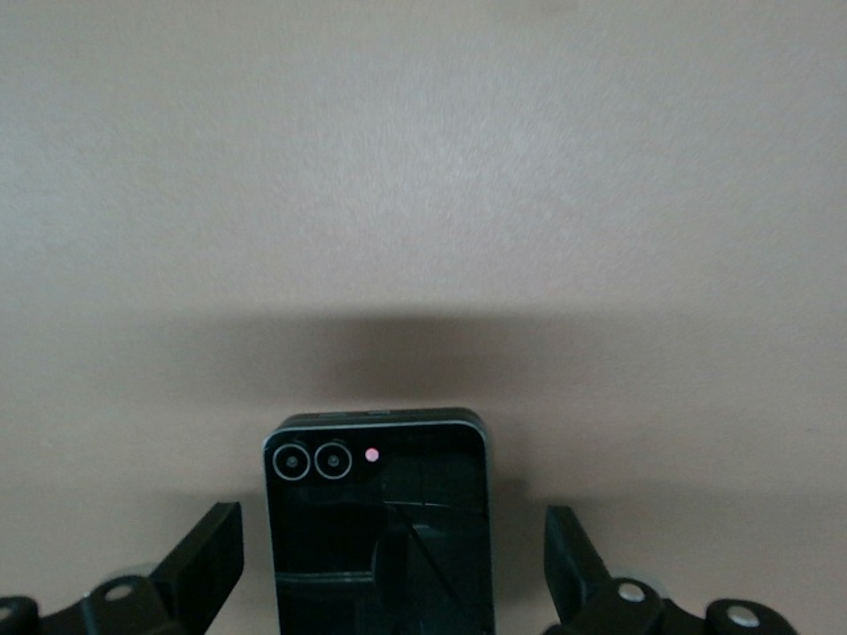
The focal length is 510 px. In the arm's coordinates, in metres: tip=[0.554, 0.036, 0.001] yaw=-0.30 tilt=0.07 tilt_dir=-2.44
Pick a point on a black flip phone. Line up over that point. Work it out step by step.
Black flip phone: at (377, 492)
Going straight down, the gripper lands at: (395, 517)
Error right in the image ≈ -0.002 m
Error up in the image ≈ 0.018 m
Image right, in the arm's axes = (cos(yaw), sin(yaw)) = (cos(-0.30), sin(-0.30)) = (0.955, -0.296)
Image up, in the arm's axes = (-sin(yaw), cos(yaw)) = (0.296, 0.955)
Move = error right · image right + error up · image up = -0.002 · (0.955, -0.296) + 0.018 · (0.296, 0.955) = (0.003, 0.018) m
Goal = tip + move = (0.554, 0.036) + (0.003, 0.018) = (0.557, 0.054) m
Length of the move = √(0.003² + 0.018²) = 0.018 m
Lined up before the move (within 0.02 m)? 0.018 < 0.02, so yes
